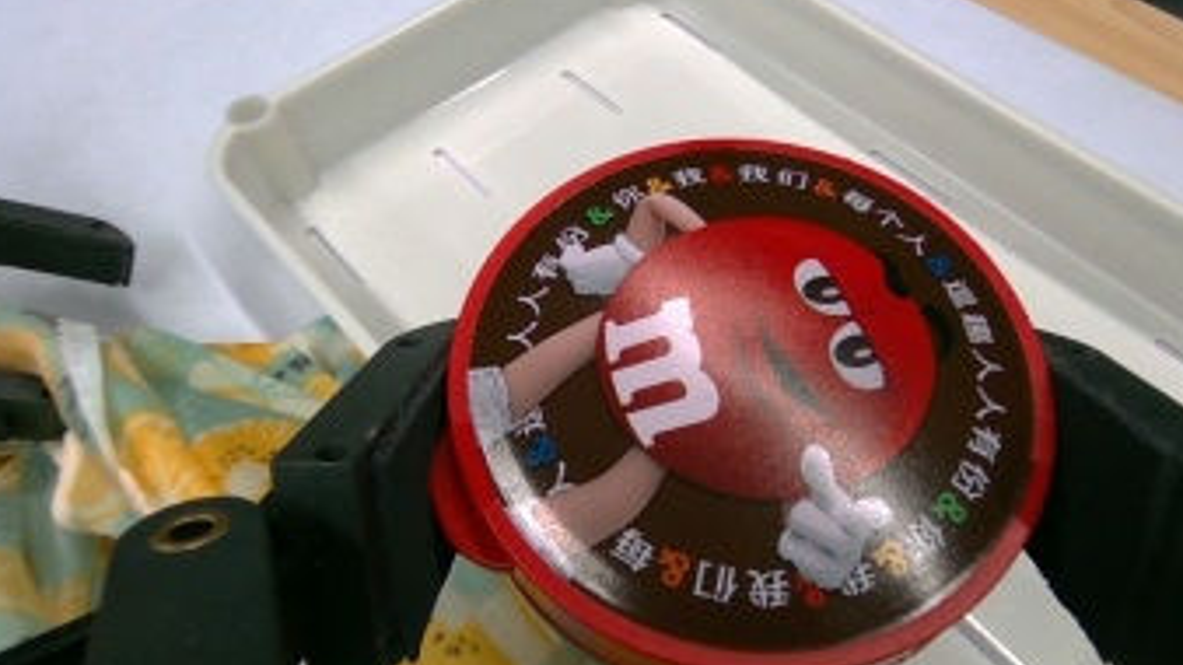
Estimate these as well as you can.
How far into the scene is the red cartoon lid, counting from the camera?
8.6 cm.
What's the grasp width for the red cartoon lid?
6.8 cm.
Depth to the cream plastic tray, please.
31.7 cm.
